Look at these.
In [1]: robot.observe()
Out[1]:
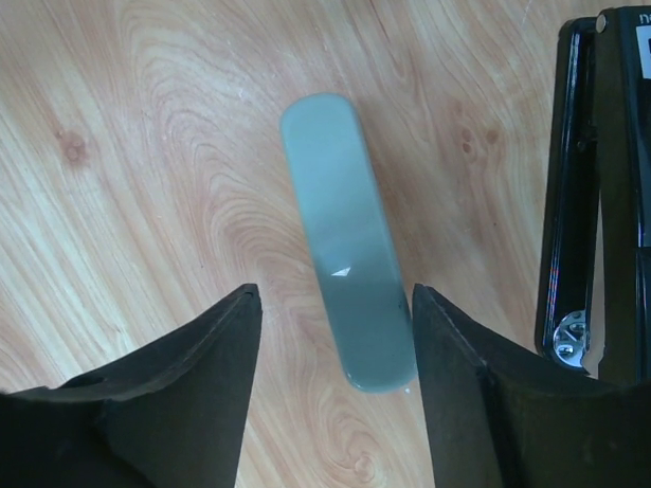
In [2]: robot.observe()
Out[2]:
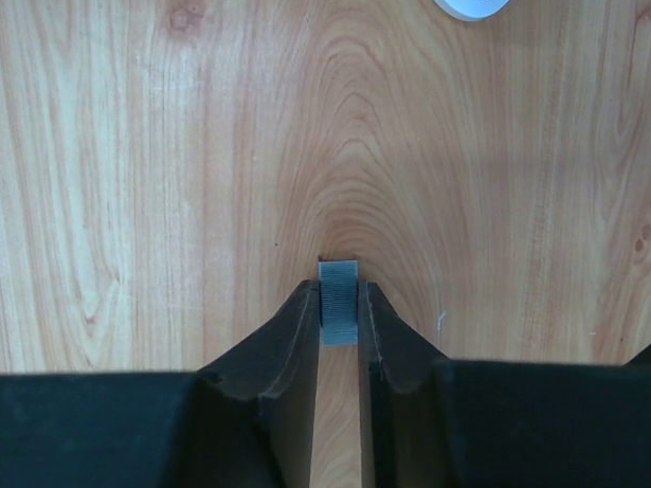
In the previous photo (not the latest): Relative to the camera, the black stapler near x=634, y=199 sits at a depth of 14 cm.
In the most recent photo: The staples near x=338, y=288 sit 15 cm from the camera.
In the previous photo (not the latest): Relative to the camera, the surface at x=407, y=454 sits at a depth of 23 cm.
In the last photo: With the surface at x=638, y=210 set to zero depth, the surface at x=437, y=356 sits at -7 cm.
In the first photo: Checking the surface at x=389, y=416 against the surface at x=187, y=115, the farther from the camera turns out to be the surface at x=389, y=416.
